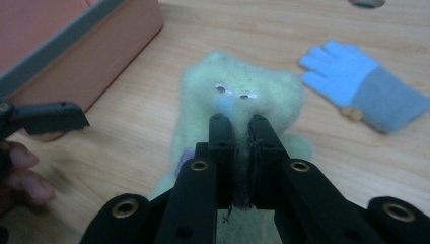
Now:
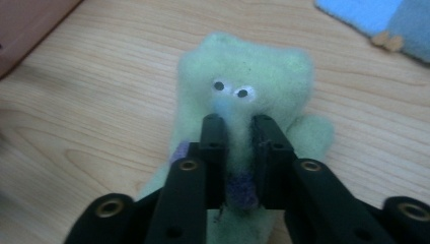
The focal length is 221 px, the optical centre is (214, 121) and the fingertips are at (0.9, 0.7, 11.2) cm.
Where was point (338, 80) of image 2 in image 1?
[317, 142]
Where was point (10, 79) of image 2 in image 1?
[70, 135]
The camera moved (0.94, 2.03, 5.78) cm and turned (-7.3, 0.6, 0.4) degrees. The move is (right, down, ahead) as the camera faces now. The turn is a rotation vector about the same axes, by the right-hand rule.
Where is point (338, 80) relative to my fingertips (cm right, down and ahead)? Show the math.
Match in image 1: (317, 142)
Lens distortion: small
With the camera's turn undone = (317, 142) rotated by (7.3, -0.6, -0.4) degrees = (314, 113)
Parallax in y = 113 − 80 = 33 px
Pixels from centre = 113 − 121 = -8 px
Depth = (focal length × move down − pixels from centre × move ahead) / parallax = (221 × 2.03 − (-8) × 5.78) / 33 = (448.63 − (-46.24)) / 33 = 494.87 / 33 = 15.0 cm
Right of the camera = (x − centre x) × depth / focal length = (338 − 214) × 15.0 / 221 = 8.4 cm
Down from the camera = (y − centre y) × depth / focal length = (80 − 121) × 15.0 / 221 = -2.8 cm
Offset = (right, down, depth) − fingertips = (8.4, -2.8, 15.0) − (0.9, 0.7, 11.2) = (7.5, -3.5, 3.8) cm
Between the fingers? no
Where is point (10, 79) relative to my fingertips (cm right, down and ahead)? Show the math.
Match in image 1: (70, 135)
Lens distortion: small
With the camera's turn undone = (70, 135) rotated by (7.3, -0.6, -0.4) degrees = (67, 108)
Parallax in x = 67 − 10 = 57 px
Pixels from centre = 67 − 214 = -147 px
Depth = (focal length × move right − pixels from centre × move ahead) / parallax = (221 × 0.94 − (-147) × 5.78) / 57 = (207.74 − (-849.66)) / 57 = 1057.4 / 57 = 18.6 cm
Right of the camera = (x − centre x) × depth / focal length = (10 − 214) × 18.6 / 221 = -17.2 cm
Down from the camera = (y − centre y) × depth / focal length = (79 − 121) × 18.6 / 221 = -3.5 cm
Offset = (right, down, depth) − fingertips = (-17.2, -3.5, 18.6) − (0.9, 0.7, 11.2) = (-18.1, -4.2, 7.4) cm
Between the fingers? no
